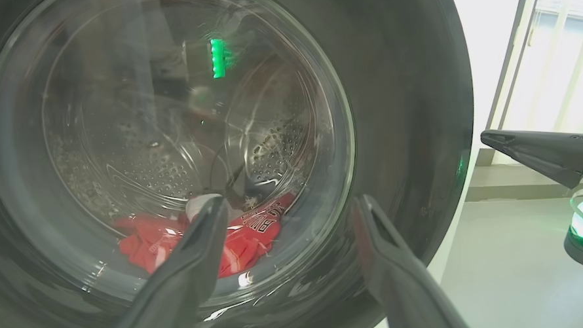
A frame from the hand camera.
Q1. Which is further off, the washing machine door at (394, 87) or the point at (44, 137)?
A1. point at (44, 137)

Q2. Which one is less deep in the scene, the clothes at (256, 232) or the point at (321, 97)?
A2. point at (321, 97)

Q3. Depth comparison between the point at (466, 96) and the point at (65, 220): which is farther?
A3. point at (65, 220)

